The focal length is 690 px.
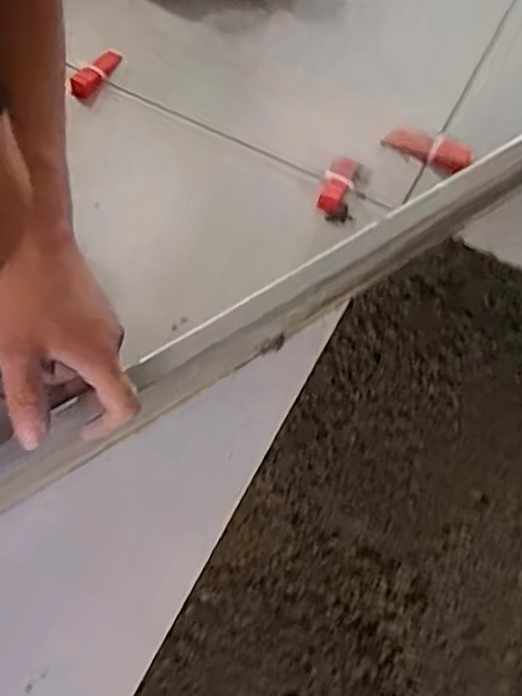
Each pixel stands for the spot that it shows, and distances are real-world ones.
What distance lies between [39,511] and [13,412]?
0.412ft

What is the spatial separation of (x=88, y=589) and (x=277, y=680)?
15.1 cm

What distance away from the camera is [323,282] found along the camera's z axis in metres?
0.558

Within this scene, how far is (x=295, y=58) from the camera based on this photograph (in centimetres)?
71.0

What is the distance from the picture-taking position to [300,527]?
0.535 m

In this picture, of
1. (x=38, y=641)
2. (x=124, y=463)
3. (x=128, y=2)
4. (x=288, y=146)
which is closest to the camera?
(x=38, y=641)

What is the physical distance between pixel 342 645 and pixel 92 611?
18.3 centimetres

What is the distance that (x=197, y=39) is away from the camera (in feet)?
2.427

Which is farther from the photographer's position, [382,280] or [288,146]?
[288,146]

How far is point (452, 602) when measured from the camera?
510 millimetres

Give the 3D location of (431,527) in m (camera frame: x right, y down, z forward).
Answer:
(0.134, 0.140, 0.534)

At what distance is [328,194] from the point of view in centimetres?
66.6

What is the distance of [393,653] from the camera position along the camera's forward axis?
0.498 metres

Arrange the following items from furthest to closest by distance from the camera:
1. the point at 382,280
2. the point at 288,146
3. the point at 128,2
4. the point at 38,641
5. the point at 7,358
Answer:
the point at 128,2
the point at 288,146
the point at 382,280
the point at 38,641
the point at 7,358

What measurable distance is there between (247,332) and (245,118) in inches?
10.14

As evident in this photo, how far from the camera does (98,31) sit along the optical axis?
74.0 cm

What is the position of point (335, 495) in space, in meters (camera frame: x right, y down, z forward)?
(0.059, 0.117, 0.545)

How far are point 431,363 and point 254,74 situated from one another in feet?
1.158

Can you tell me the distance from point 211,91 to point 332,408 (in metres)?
0.358

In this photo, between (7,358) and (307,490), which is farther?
(307,490)

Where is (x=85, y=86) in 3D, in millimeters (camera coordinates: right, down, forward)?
(-175, -262, 702)

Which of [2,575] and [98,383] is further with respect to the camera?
[2,575]

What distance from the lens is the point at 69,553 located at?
518 millimetres
